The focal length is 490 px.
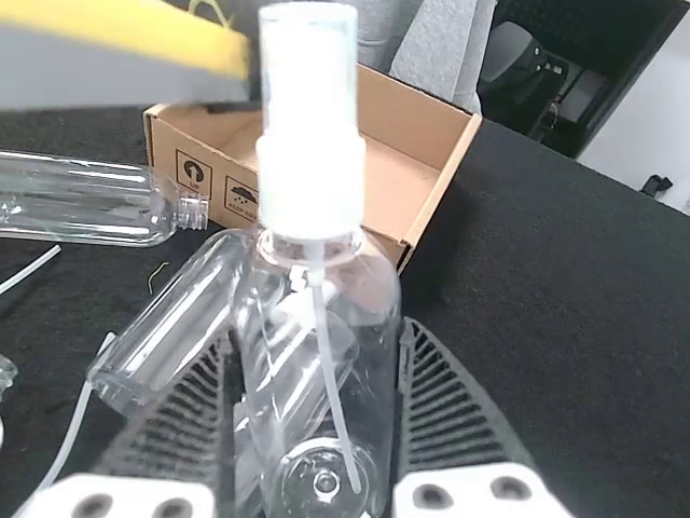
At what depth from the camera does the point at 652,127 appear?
1361 mm

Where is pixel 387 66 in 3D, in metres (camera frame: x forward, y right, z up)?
(0.614, 0.063, 0.234)

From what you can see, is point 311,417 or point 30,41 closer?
point 30,41

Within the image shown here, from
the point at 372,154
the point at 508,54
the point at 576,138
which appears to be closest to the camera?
the point at 372,154

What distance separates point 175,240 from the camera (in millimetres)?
266

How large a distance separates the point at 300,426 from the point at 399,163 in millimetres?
271

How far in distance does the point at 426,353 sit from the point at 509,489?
41 millimetres

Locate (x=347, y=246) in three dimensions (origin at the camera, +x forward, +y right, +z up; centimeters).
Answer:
(11.5, 0.2, 0.2)

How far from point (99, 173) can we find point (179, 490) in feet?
0.679

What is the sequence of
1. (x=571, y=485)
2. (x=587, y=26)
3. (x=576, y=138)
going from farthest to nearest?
(x=576, y=138) → (x=587, y=26) → (x=571, y=485)

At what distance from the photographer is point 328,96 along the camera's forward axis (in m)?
0.095

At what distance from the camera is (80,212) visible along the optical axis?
0.805 feet

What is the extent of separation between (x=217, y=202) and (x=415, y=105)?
0.165 m

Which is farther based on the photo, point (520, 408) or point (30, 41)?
point (520, 408)

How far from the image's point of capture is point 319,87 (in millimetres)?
93

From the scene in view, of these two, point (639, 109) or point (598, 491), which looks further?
point (639, 109)

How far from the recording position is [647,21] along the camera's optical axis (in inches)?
48.97

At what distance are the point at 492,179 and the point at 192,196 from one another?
225 mm

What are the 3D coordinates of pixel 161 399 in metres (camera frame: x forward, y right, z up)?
(0.103, -0.037, -0.031)

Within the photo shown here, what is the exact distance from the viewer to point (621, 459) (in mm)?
239

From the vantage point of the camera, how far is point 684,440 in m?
0.254

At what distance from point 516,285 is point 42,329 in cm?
25.6

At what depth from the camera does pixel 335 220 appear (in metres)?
0.108
